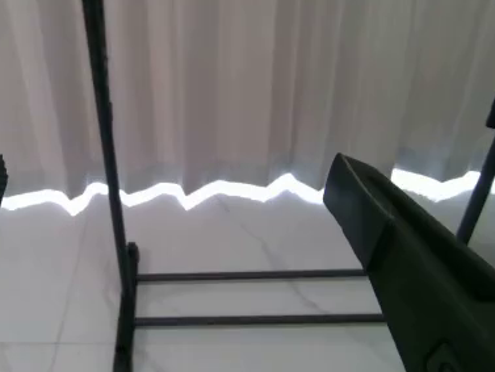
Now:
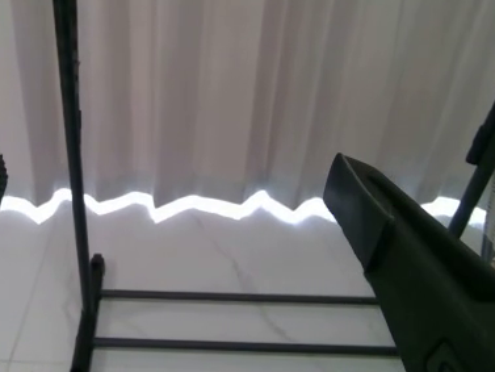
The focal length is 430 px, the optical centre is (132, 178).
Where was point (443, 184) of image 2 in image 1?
[472, 158]
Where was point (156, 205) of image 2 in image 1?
[186, 193]
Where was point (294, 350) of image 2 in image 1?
[327, 321]
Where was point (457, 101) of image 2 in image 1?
[479, 73]
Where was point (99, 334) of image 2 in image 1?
[138, 315]
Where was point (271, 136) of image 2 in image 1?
[292, 119]
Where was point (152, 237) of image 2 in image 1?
[184, 222]
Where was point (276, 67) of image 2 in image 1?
[293, 52]
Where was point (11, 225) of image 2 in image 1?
[50, 217]
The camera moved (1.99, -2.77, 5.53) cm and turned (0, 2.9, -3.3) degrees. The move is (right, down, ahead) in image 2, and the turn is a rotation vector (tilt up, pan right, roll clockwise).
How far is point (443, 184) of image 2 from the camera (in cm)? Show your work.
Same point in image 1: (472, 158)
Lens distortion: small
Corrected for the turn = (472, 158) rotated by (0, -2.9, 3.3) degrees = (439, 177)
Disparity in y = 177 − 184 = -7 px, too small to triangulate
Depth by eye ≈ 131.6 cm
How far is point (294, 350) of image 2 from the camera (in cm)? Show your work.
Same point in image 1: (327, 321)
Lens distortion: small
Corrected for the turn = (327, 321) rotated by (0, -2.9, 3.3) degrees = (293, 328)
Disparity in y = 328 − 350 = -22 px
Pixels from centre = 328 − 178 = 150 px
Depth = (focal length × move down − pixels from centre × move ahead) ÷ disparity = (430 × (-2.77) − 150 × 5.53) ÷ (-22) = (-1191.1 − 829.5) ÷ (-22) = -2020.6 ÷ (-22) = 91.8 cm
